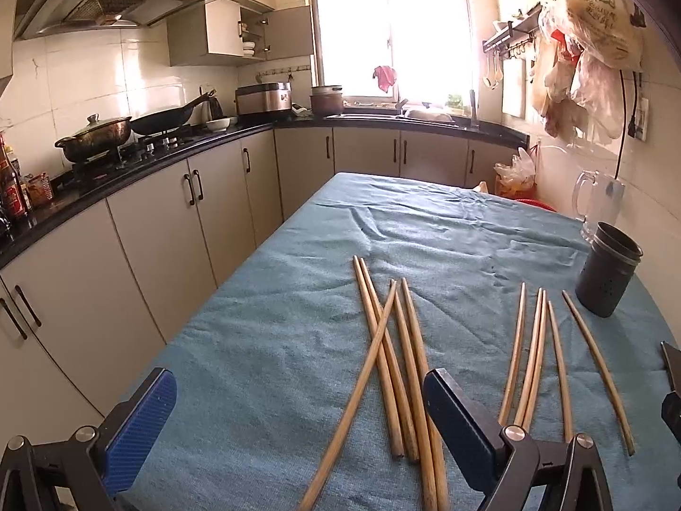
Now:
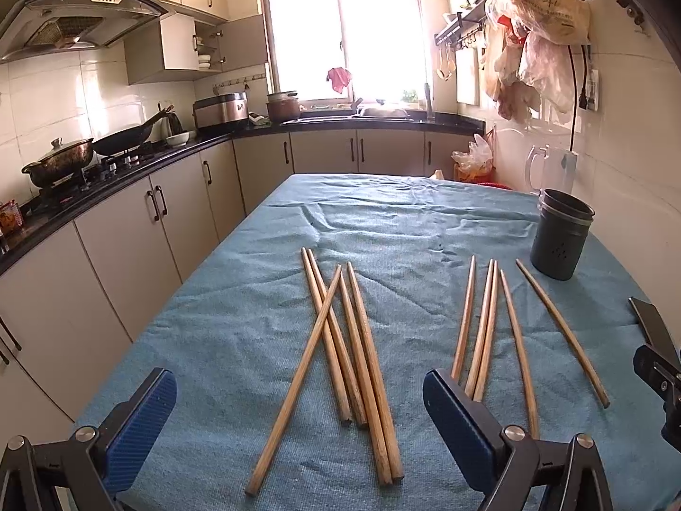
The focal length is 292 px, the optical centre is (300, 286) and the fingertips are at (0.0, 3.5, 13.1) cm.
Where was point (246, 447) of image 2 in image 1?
[292, 476]
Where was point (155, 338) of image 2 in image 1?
[193, 343]
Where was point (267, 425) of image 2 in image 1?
[315, 454]
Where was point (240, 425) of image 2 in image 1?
[286, 451]
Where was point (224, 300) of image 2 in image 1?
[271, 307]
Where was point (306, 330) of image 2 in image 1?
[360, 350]
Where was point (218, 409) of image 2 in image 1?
[262, 431]
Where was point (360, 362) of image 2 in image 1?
[415, 392]
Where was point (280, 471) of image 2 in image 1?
[327, 504]
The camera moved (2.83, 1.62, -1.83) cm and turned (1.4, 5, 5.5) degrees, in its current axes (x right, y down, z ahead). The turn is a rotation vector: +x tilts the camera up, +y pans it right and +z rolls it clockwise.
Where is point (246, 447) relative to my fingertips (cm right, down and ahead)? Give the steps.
Same point in image 1: (292, 476)
Lens distortion: too large to triangulate
Depth by eye ≈ 16.5 cm
Right of the camera ≈ -3.5 cm
Down from the camera ≈ 10.4 cm
From the fingertips = (right, down, depth) − fingertips = (-3.5, 10.4, 16.5) − (0.0, 3.5, 13.1) = (-3.5, 6.9, 3.4) cm
Between the fingers? no
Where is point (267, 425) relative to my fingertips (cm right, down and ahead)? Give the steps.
Same point in image 1: (315, 454)
Lens distortion: too large to triangulate
Depth by eye ≈ 17.9 cm
Right of the camera ≈ -2.3 cm
Down from the camera ≈ 9.4 cm
From the fingertips = (right, down, depth) − fingertips = (-2.3, 9.4, 17.9) − (0.0, 3.5, 13.1) = (-2.3, 5.9, 4.8) cm
Between the fingers? no
